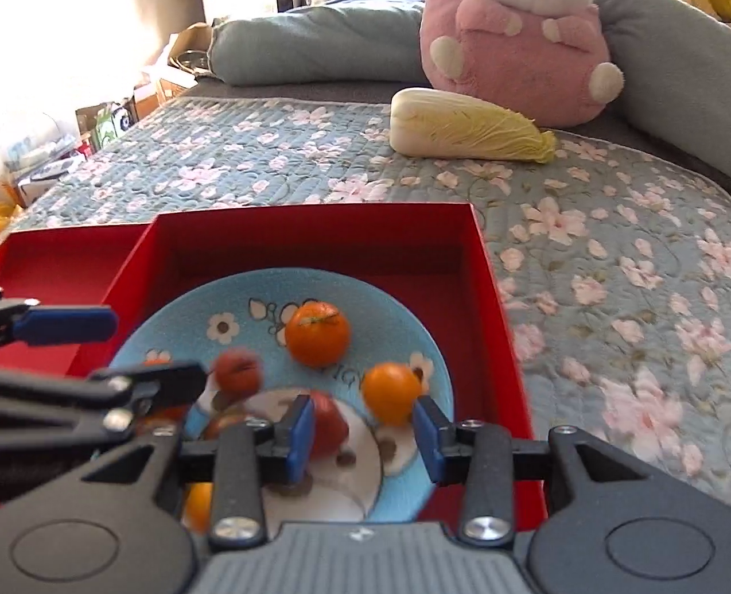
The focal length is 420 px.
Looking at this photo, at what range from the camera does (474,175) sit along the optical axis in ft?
1.47

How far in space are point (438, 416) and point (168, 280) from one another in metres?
0.27

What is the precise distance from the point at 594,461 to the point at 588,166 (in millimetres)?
499

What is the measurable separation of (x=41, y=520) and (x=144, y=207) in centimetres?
45.2

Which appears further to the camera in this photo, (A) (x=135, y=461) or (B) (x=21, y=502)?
(A) (x=135, y=461)

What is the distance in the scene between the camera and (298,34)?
670mm

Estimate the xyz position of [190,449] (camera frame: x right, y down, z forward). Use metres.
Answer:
(-0.039, 0.034, 0.084)

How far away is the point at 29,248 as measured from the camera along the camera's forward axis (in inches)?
14.04

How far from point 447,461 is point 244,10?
3098 millimetres

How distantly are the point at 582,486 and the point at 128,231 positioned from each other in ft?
1.29

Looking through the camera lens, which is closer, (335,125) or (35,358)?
(35,358)

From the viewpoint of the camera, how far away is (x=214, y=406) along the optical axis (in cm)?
24.1

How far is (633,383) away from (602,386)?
2.6cm

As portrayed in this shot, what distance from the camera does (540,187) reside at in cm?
42.5

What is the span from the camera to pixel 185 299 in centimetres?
27.0

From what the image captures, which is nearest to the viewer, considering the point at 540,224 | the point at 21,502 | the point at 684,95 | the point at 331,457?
the point at 21,502

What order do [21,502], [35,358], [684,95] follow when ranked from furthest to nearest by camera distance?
[684,95], [35,358], [21,502]

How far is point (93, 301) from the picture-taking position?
12.38 inches

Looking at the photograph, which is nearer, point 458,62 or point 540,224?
point 540,224

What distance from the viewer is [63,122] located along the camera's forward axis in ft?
3.36

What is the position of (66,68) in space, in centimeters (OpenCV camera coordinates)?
(-117.6, -90.7, 119.3)

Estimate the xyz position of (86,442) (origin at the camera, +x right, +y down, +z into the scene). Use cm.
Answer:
(-7.2, 3.7, 8.9)

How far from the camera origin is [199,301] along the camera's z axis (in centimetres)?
27.5
